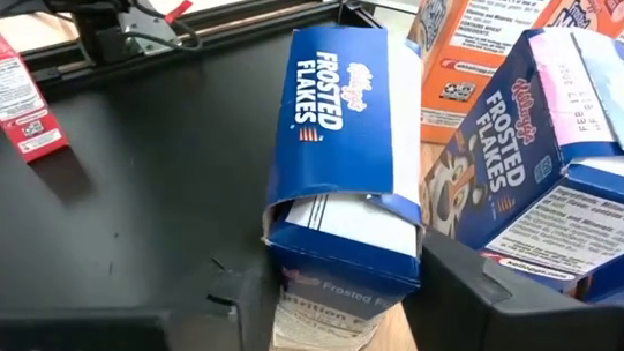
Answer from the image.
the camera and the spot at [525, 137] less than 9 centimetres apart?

No.

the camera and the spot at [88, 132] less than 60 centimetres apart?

Yes.

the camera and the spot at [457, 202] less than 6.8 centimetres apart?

No.

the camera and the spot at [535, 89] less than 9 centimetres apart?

No.

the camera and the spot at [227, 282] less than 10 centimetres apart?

Yes.

